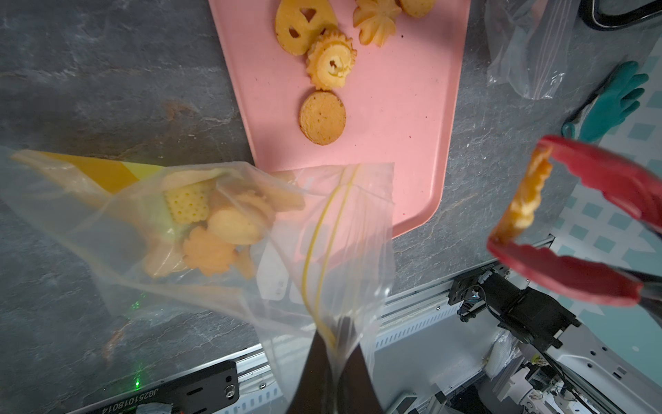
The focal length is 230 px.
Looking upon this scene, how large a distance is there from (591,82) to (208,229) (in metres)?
0.618

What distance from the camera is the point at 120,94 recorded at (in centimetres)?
14.3

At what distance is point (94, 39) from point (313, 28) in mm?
129

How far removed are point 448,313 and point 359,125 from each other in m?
0.477

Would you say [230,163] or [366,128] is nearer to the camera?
[230,163]

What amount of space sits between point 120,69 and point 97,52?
0.011 meters

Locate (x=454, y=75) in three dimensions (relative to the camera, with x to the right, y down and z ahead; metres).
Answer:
(0.126, -0.122, 0.240)

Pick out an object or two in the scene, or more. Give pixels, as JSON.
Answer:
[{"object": "bag", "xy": [107, 222]}]

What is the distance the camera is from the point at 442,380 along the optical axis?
27.77 inches

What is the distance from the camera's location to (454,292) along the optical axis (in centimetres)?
46.8

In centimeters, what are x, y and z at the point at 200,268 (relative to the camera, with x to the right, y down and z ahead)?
(-11.1, 5.4, 19.4)

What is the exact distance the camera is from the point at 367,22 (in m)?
0.181

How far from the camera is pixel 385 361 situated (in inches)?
18.53

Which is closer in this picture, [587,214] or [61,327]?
[61,327]

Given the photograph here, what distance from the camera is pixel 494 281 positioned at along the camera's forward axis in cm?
48.1

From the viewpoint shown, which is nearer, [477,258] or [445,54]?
[445,54]

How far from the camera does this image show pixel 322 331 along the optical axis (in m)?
0.081

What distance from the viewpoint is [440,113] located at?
262mm
